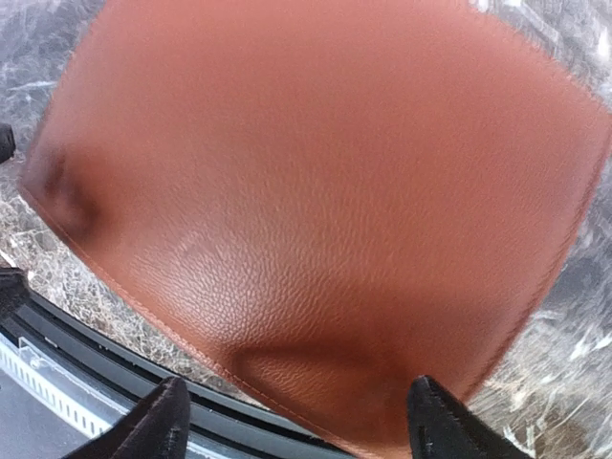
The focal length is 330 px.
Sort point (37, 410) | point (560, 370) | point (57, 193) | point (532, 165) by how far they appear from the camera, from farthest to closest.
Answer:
point (37, 410) > point (560, 370) > point (57, 193) > point (532, 165)

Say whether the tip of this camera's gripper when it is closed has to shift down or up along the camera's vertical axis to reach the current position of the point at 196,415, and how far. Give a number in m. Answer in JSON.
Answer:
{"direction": "down", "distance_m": 0.086}

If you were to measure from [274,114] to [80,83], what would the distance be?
0.09 meters

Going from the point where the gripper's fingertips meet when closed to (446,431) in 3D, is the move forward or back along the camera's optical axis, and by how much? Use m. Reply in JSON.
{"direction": "back", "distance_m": 0.024}

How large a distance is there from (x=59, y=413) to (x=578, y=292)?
459 millimetres

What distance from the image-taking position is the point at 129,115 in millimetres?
109

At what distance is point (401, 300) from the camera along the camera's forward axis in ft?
0.32

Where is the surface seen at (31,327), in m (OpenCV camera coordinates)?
(-0.259, 0.095, 0.237)

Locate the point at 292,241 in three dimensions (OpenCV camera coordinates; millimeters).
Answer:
(-2, 3, 102)

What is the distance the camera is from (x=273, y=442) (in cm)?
20.1

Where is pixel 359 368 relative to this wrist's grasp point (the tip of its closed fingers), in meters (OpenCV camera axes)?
(0.020, -0.006, 0.007)

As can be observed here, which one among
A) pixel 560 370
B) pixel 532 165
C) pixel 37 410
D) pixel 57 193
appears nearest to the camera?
pixel 532 165

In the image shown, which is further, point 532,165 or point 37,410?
point 37,410

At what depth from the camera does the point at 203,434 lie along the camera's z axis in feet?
0.69

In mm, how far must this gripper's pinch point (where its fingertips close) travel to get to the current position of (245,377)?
23

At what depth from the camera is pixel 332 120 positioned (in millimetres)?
99

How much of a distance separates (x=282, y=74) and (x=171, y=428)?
0.12 meters

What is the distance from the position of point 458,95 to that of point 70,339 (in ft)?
1.03

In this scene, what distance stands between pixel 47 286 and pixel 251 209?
248 mm

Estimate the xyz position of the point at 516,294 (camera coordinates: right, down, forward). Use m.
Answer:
(0.073, 0.021, 0.091)

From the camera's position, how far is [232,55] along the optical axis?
0.10 meters

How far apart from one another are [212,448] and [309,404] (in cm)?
16.4

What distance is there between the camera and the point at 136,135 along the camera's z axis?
10.9 cm

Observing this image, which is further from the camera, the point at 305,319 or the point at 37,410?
the point at 37,410

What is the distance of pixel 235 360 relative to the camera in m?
0.11

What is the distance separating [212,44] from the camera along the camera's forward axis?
10.3cm

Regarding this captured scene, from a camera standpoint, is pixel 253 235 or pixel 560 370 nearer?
pixel 253 235
